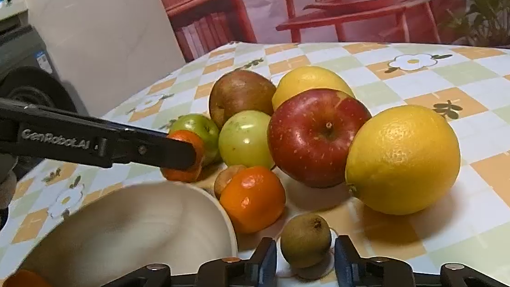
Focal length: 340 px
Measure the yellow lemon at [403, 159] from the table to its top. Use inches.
2.1 in
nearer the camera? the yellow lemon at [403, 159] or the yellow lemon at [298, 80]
the yellow lemon at [403, 159]
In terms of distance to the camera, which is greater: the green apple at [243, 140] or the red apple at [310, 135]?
the green apple
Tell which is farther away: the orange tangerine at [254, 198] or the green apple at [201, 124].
the green apple
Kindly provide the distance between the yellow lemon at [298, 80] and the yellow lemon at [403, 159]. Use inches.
5.0 in
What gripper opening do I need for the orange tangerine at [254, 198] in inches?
1.4 in
